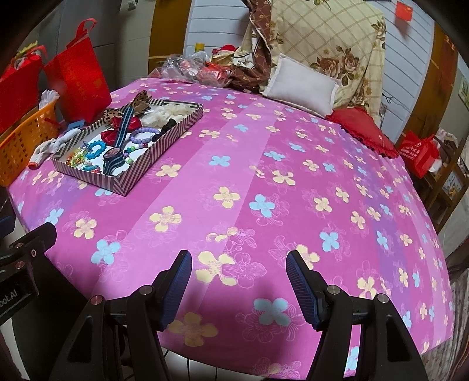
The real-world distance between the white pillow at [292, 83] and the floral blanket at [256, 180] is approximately 35.0in.
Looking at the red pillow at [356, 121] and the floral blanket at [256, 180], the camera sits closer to the floral blanket.
